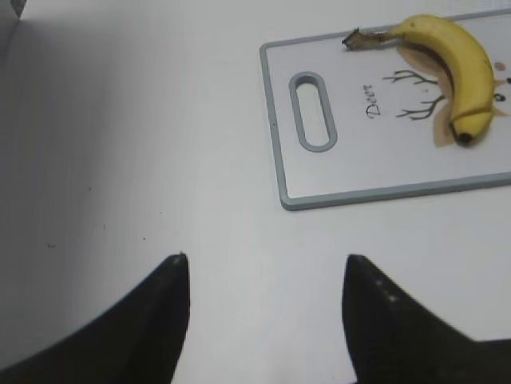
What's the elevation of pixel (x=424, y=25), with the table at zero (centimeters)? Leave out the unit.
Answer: 3.3
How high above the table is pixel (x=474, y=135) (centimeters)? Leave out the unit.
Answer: 2.1
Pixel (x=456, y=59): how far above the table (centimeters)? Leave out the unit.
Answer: 2.9
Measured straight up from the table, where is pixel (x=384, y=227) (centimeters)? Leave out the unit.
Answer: 0.0
